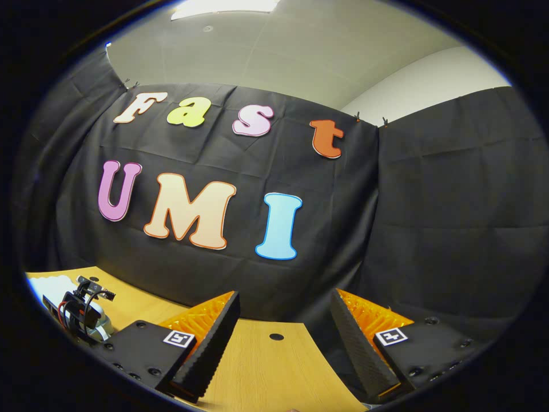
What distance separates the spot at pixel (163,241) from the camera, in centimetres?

64.0 cm

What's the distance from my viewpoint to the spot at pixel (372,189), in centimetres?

90.8 cm

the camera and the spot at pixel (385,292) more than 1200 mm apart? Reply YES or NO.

NO

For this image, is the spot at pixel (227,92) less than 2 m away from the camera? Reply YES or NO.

YES

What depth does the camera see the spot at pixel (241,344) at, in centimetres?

47.1 cm

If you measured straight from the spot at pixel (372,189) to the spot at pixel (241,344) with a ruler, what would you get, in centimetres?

103.6 cm

